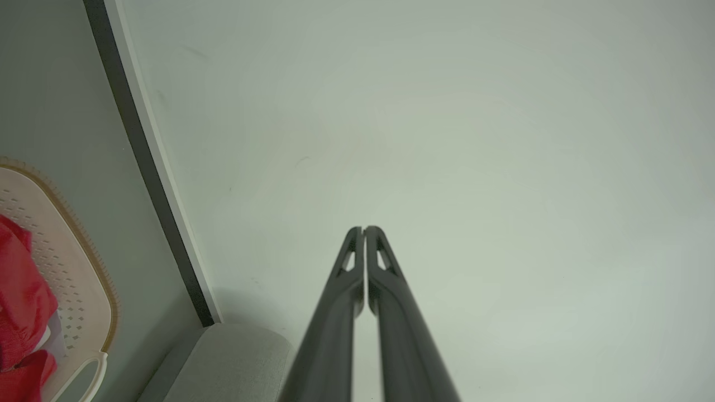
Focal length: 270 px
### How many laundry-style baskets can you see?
Just one

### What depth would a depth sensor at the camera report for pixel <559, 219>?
65.2 centimetres.

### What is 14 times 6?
84

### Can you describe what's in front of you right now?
My gripper points towards a plain pale wall, with a dark strip, a grey rounded object at the bottom and a basket holding red fabric at the left.

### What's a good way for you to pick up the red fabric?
Pinch a loose fold gently and lift slowly so it doesn't snag on the container.

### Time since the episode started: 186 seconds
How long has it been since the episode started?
186 seconds

